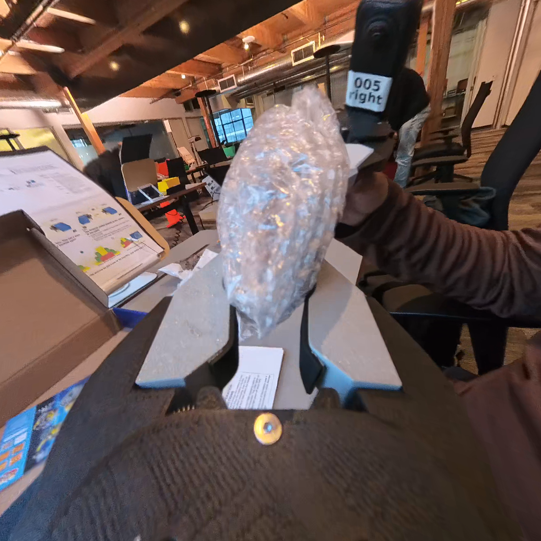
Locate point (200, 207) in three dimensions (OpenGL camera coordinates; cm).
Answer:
(-149.2, 135.4, -485.7)

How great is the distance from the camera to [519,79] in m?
4.510

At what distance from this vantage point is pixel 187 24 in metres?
3.848

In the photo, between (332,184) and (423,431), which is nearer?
(423,431)

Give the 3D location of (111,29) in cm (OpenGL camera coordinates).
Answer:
(-282.4, 429.2, -403.7)

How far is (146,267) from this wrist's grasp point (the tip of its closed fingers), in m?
0.619

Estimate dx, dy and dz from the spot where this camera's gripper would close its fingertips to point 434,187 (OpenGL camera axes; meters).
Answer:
(0.630, 0.304, -0.719)

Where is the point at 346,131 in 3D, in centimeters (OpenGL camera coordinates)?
(6.8, 12.4, -20.3)

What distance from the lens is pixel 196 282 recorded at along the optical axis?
100mm

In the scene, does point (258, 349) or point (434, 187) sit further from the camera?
point (434, 187)

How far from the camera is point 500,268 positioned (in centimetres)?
28.6

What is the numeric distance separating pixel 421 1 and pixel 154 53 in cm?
612.1

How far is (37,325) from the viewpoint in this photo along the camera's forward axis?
0.422 m

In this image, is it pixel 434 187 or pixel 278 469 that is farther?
pixel 434 187

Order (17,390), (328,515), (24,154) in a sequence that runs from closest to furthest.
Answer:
(328,515)
(17,390)
(24,154)

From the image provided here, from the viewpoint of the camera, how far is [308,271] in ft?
0.288

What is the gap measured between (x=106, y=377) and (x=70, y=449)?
0.017 metres

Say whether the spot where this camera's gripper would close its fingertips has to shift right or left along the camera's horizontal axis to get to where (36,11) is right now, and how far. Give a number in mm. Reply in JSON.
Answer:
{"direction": "left", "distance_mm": 3106}

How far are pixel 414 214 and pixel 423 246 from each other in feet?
0.152

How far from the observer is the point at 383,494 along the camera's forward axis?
4.1cm

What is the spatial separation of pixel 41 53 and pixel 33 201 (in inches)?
285.11

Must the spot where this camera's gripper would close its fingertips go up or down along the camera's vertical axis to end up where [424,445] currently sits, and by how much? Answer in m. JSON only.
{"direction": "down", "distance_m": 0.054}

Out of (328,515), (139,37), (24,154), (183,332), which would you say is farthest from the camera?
(139,37)

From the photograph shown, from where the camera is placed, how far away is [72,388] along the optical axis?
0.401 metres

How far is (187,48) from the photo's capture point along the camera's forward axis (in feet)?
13.370

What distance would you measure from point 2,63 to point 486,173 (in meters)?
7.741

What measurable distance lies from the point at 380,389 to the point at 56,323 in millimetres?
590
